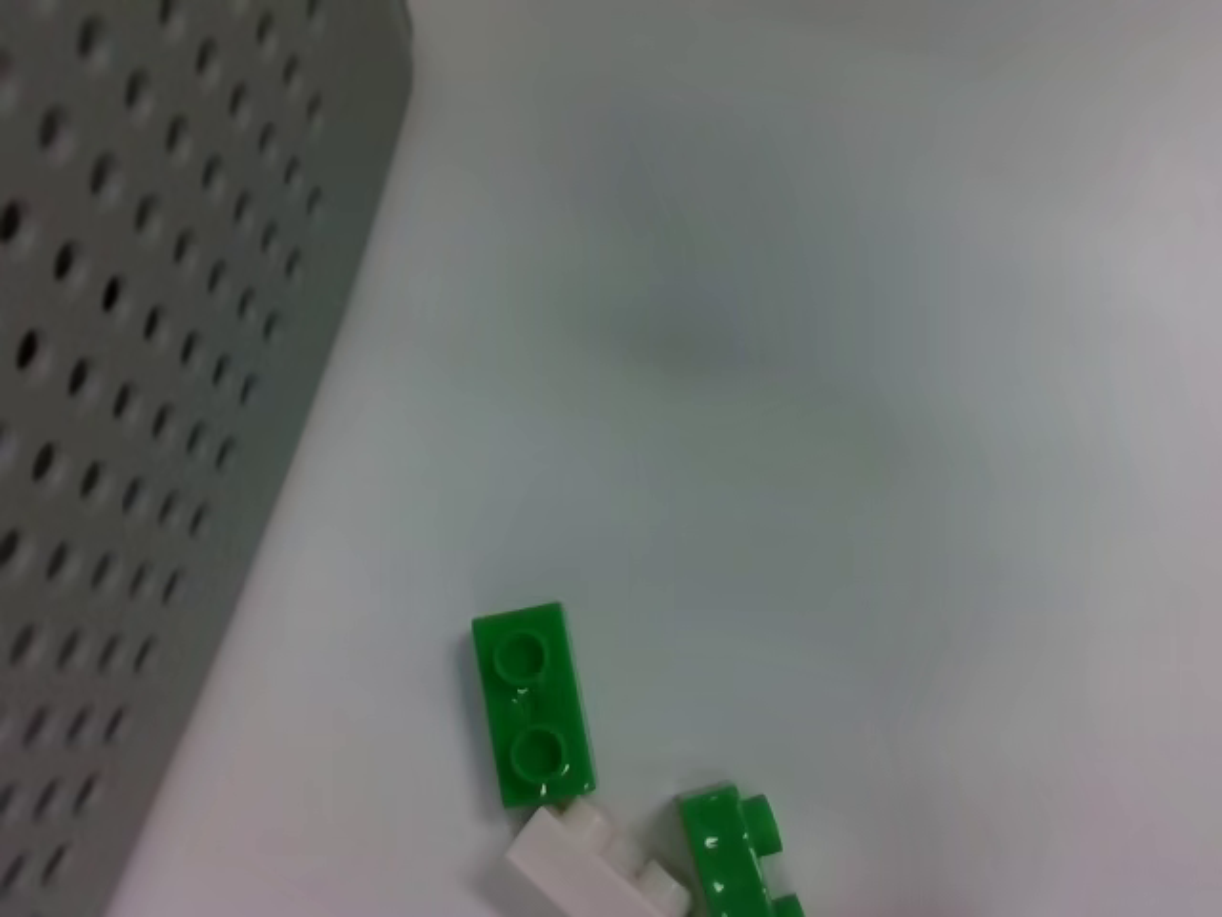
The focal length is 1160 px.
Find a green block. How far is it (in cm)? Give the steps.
Position in the image: (524, 654)
Endpoints: (517, 612), (551, 804)
Apparent size = sqrt((551 - 517)^2 + (804 - 612)^2) = 195 px
True size ≈ 3.2 cm
Depth = focal length * true size / apparent size = 1160 * 3.2 / 195 = 19.0 cm
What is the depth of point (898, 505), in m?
0.21
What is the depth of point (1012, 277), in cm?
21.5
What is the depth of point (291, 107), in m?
0.17
